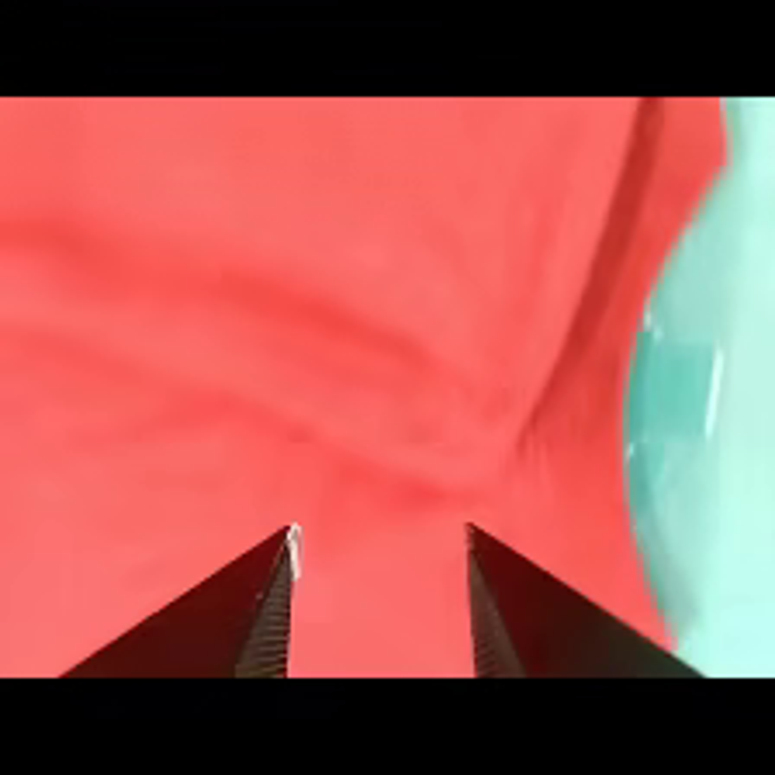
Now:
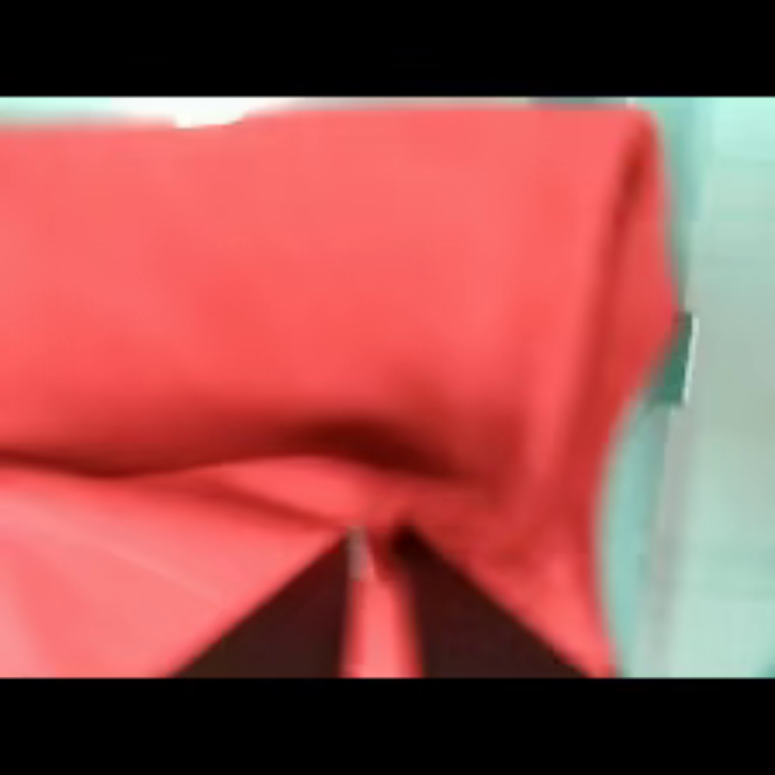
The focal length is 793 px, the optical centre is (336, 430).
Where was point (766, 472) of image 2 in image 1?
out of view
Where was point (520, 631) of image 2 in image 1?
on the gripper
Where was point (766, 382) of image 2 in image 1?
out of view
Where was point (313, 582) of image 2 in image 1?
on the gripper
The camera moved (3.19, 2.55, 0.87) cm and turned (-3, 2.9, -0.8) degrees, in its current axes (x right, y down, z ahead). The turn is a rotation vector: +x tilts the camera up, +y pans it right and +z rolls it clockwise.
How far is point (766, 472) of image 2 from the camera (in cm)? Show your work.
In image 1: out of view, so can't triangulate
Depth: about 24.2 cm
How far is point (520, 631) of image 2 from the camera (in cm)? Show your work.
In image 1: it moves with the camera, so can't triangulate
Depth: about 11.9 cm
